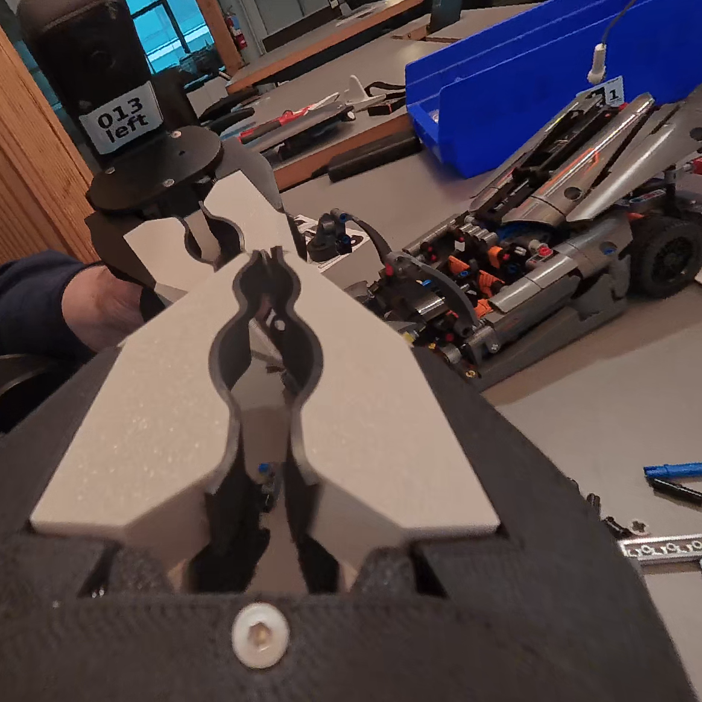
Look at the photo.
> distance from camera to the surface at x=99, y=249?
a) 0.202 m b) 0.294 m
a)
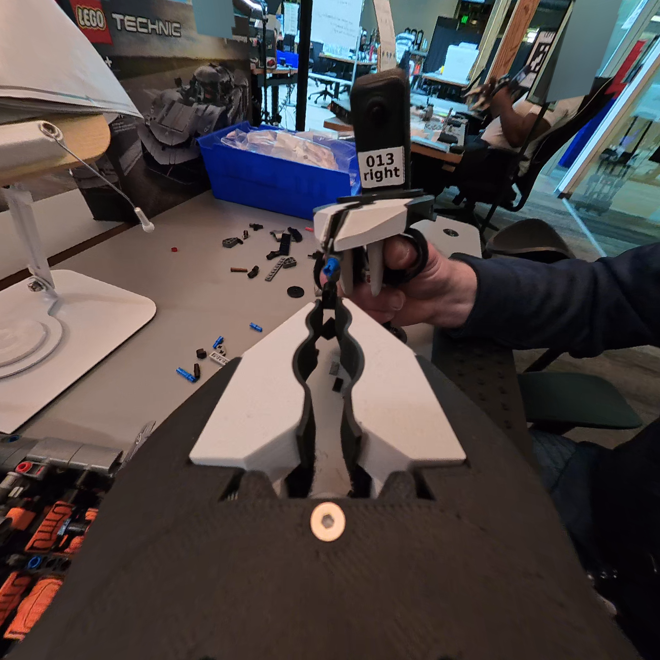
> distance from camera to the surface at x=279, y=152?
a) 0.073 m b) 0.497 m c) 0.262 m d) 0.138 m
b)
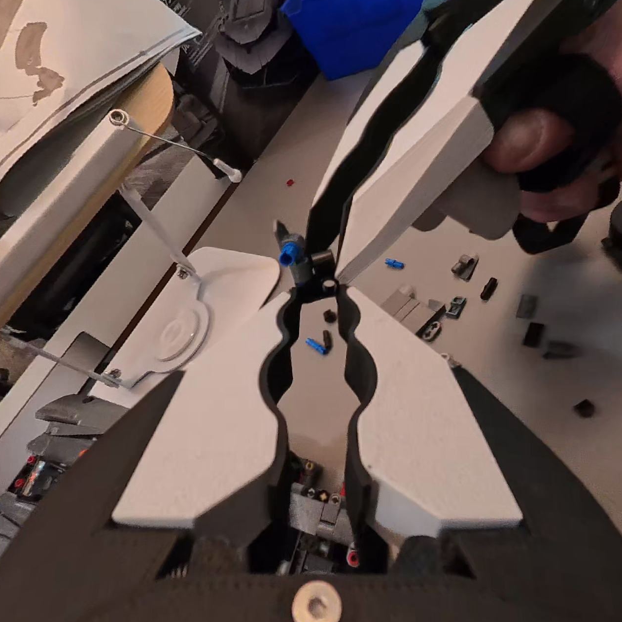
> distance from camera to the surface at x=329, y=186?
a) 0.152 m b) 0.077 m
a)
